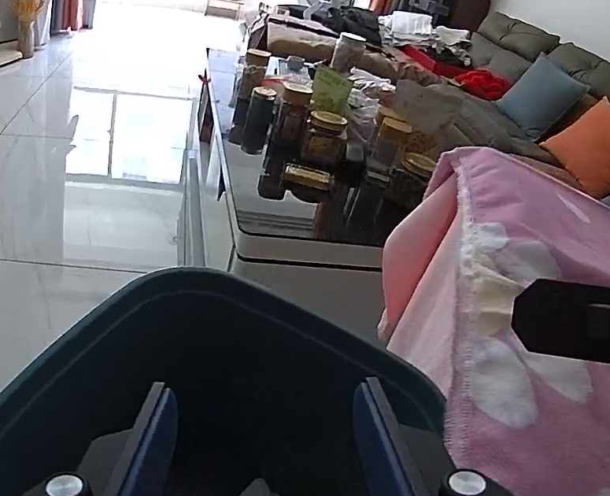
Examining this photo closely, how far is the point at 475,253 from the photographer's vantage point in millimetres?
277

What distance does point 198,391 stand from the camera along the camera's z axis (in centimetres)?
25.9

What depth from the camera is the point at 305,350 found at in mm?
248

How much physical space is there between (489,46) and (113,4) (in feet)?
10.97

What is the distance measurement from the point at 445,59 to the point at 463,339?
110.13 inches

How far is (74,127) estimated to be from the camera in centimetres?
185.8

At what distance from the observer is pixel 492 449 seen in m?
0.16

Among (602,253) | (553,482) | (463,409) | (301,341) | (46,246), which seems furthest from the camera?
(46,246)

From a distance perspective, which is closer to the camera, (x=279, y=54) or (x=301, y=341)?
(x=301, y=341)

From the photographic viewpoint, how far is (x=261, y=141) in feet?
3.78

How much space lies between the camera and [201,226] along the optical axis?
4.762 ft

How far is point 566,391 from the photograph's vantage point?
18.7cm

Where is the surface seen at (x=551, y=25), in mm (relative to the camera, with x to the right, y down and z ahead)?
(1587, -1415, 2560)

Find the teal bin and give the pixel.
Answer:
(7,454)

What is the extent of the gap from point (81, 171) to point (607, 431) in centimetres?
173.8

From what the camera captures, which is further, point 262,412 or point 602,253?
point 602,253

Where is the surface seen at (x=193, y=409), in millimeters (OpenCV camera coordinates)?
(-64, 93, 264)

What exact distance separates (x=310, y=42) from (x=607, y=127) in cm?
139.9
